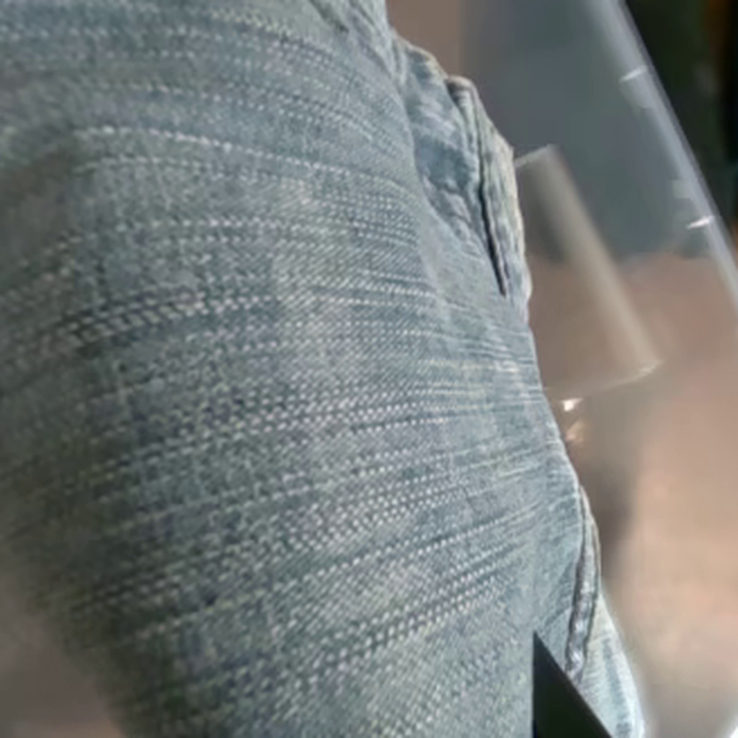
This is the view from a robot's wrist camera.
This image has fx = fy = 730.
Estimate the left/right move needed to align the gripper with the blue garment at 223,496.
To line the gripper up with the blue garment at 223,496, it needs to move 16 mm left.
